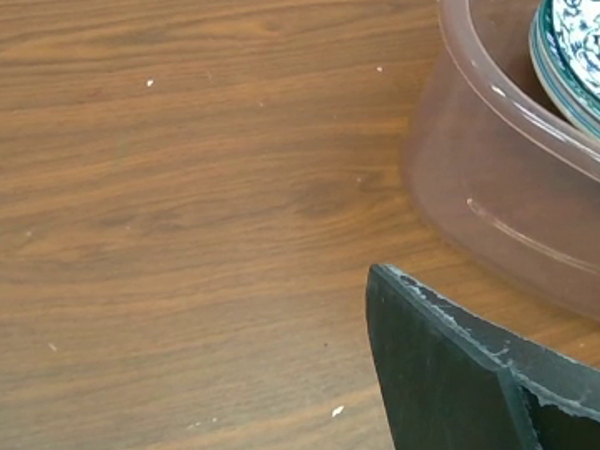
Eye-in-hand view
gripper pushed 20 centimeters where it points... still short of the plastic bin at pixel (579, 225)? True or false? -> False
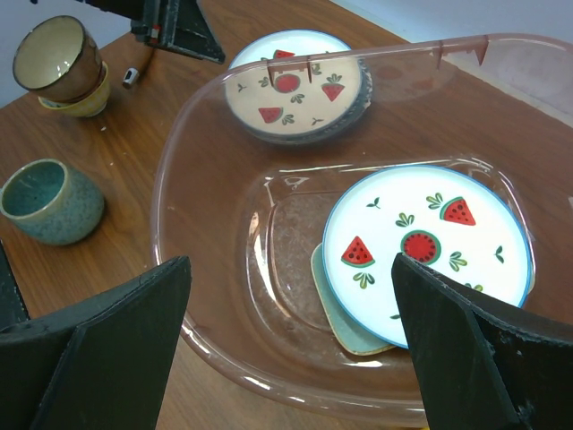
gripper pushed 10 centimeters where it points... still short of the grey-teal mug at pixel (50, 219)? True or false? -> True
